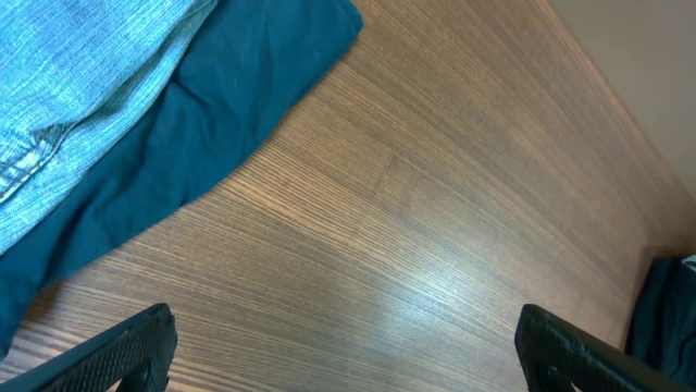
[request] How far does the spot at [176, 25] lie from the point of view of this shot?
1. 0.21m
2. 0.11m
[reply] 1
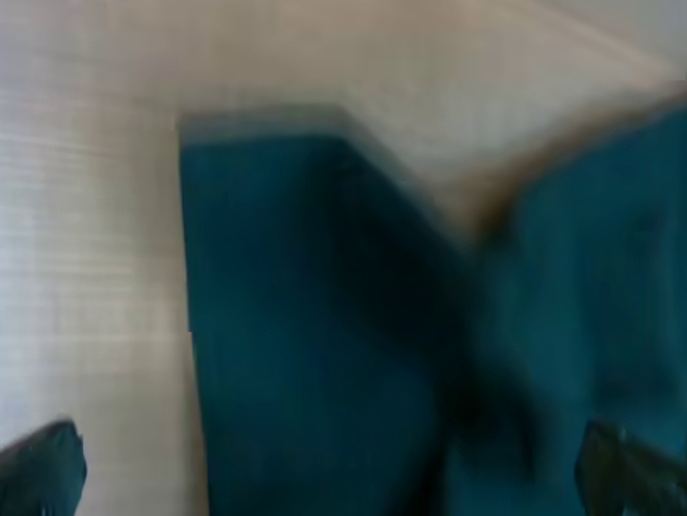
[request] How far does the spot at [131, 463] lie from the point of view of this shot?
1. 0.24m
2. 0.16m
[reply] 2
